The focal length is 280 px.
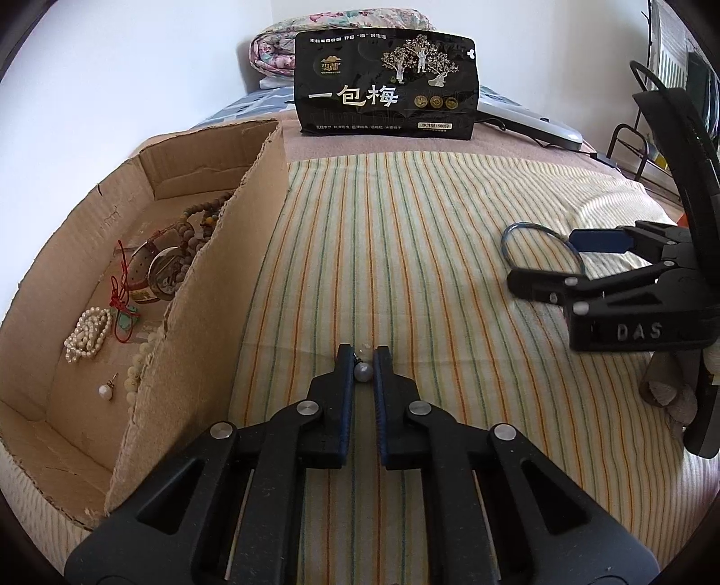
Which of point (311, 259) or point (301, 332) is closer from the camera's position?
point (301, 332)

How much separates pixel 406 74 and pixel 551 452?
389 mm

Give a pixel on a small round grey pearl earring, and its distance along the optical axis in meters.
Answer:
(363,371), 0.114 meters

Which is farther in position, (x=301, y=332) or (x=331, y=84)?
(x=331, y=84)

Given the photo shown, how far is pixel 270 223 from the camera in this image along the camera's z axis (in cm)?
17.2

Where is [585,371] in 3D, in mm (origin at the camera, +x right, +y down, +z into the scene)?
(120, 47, 107)

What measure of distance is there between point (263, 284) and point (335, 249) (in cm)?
4.8

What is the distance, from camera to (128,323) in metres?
0.126

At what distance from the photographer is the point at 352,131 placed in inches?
12.56

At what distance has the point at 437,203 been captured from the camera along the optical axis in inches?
8.04

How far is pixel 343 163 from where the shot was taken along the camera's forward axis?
0.250m

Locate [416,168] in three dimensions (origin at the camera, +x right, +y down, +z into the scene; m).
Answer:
(0.052, -0.108, 0.241)

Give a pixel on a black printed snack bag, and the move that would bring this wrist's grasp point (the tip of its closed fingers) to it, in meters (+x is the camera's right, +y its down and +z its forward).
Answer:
[385, 86], offset (0.031, -0.282, 0.151)

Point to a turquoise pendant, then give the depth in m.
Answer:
(124, 319), 0.128 m

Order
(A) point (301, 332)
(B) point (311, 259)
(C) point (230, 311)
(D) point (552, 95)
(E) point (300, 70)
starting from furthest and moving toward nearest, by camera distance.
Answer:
(D) point (552, 95) > (E) point (300, 70) > (B) point (311, 259) > (A) point (301, 332) > (C) point (230, 311)

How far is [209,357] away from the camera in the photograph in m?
0.088

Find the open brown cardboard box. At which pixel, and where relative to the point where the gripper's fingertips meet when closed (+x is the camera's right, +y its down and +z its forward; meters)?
(252, 234), offset (-0.057, -0.061, 0.007)

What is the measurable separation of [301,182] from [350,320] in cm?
15.4

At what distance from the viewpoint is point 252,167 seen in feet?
0.405

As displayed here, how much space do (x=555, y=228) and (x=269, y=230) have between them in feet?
0.721

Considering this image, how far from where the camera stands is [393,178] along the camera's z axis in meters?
0.227

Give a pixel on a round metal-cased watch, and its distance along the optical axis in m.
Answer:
(164, 272), 0.130 m

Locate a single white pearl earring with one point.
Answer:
(106, 389)
